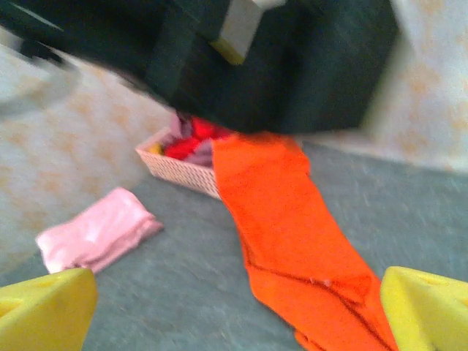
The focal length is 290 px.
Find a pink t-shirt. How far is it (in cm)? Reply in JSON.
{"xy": [96, 230], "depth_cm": 55.3}
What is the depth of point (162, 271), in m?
0.47
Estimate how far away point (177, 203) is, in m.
0.62
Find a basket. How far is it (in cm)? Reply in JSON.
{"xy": [183, 175], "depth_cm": 62.5}
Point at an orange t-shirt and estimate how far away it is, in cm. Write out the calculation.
Position in the image: (292, 227)
Edge pixels: (249, 279), (338, 227)
Span in the image = sqrt((338 - 249)**2 + (279 - 227)**2) = 103 px
Actual span ~ 16.2 cm
Distance from the camera = focal length * actual span / span in the image = 290 * 16.2 / 103 = 45.6 cm
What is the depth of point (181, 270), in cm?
46.7
